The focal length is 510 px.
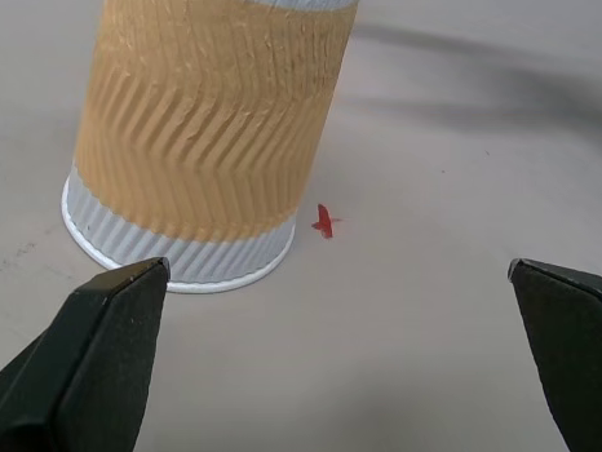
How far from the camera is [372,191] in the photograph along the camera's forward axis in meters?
0.21

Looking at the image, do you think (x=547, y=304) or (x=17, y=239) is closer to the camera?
(x=547, y=304)

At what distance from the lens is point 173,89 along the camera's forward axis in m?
0.12

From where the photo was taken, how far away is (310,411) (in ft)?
0.43

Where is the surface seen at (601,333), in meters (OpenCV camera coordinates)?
(0.044, 0.016, 0.074)

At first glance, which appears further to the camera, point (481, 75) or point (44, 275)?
point (481, 75)

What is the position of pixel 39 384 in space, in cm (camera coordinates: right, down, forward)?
(-3.1, 1.9, 6.0)

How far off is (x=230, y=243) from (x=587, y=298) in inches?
3.68

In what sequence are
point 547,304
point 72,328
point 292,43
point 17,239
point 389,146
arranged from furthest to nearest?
point 389,146 > point 17,239 > point 292,43 > point 547,304 > point 72,328

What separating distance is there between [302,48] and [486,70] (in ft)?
0.85

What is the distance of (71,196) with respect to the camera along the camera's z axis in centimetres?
15.2

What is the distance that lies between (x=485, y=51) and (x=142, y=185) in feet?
1.03

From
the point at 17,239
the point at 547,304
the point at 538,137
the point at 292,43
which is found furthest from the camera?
the point at 538,137

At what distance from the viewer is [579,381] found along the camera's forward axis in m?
0.08

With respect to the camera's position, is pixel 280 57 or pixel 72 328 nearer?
pixel 72 328

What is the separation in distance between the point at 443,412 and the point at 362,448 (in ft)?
0.09

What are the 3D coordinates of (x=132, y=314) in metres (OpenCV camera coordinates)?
(-0.027, 0.014, 0.081)

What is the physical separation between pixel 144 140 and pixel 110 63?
1.9 cm

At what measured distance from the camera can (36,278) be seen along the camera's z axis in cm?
13.5

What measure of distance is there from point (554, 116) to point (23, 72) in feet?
0.97

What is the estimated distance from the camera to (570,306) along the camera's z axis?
0.08 metres

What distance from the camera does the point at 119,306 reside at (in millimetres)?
75

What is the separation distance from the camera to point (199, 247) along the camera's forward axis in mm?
143
